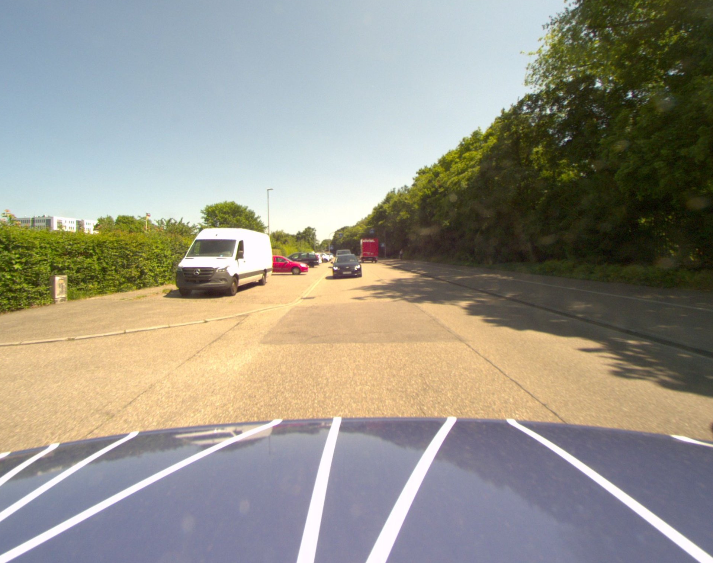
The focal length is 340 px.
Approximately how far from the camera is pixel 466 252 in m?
28.9

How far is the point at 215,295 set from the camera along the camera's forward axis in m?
13.2

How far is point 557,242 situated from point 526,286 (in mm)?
8028

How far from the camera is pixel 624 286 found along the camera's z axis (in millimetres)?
9673

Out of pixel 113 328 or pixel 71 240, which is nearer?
pixel 113 328

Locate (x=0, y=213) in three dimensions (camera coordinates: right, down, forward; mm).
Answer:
(-10127, -1926, 8918)

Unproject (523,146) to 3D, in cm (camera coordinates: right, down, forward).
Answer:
(1052, -862, 2143)

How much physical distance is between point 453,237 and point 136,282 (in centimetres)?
2964

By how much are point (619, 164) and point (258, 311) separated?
35.9 ft

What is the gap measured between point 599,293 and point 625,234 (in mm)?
8414

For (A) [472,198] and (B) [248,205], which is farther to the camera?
(B) [248,205]

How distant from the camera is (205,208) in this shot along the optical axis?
4907 centimetres

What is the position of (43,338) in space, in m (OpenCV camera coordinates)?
(-6.09, 1.10, 6.37)

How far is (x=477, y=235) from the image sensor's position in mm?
25069

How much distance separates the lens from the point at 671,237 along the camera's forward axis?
1345 cm

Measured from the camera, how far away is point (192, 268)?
36.7 ft

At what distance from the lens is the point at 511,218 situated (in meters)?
22.3

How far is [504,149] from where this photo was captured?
78.1 feet

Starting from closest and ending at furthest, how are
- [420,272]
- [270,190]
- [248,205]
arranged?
[420,272] → [270,190] → [248,205]

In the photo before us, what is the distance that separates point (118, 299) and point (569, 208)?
62.4 ft

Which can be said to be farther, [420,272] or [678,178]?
[420,272]

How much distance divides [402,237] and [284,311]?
54017 mm

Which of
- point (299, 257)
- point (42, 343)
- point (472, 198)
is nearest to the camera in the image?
point (42, 343)
